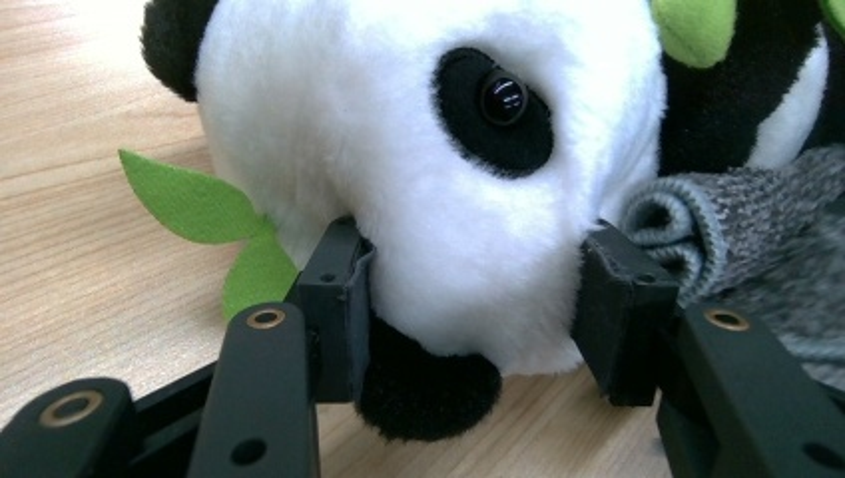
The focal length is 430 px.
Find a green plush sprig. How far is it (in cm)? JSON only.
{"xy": [194, 204], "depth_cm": 12.8}
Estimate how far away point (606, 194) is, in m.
0.11
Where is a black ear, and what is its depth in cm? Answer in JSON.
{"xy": [429, 395], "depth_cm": 10.7}
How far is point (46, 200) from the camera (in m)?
0.13
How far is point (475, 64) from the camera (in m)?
0.10
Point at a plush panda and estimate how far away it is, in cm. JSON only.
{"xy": [453, 122], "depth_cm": 9.8}
